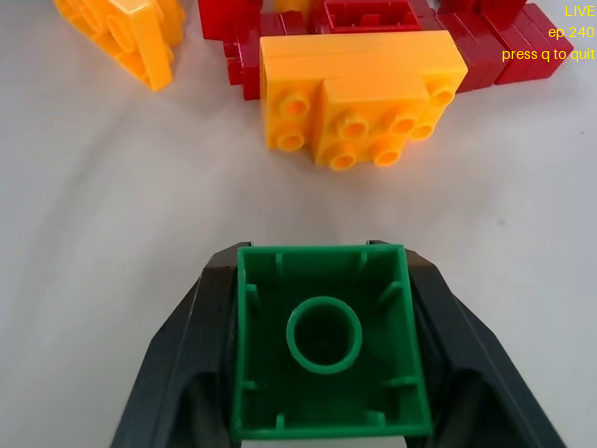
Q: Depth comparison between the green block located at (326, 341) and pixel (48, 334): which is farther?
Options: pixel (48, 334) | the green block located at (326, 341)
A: pixel (48, 334)
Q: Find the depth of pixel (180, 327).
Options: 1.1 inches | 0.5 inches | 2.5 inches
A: 2.5 inches
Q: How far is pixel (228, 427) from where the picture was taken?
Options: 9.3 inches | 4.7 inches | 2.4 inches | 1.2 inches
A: 2.4 inches
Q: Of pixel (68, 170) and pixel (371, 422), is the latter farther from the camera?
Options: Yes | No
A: No
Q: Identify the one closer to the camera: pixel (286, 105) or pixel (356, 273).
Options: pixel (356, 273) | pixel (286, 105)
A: pixel (356, 273)
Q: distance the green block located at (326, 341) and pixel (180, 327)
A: 1.2 inches.
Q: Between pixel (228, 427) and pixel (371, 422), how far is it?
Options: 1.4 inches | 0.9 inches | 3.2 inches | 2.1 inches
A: 0.9 inches
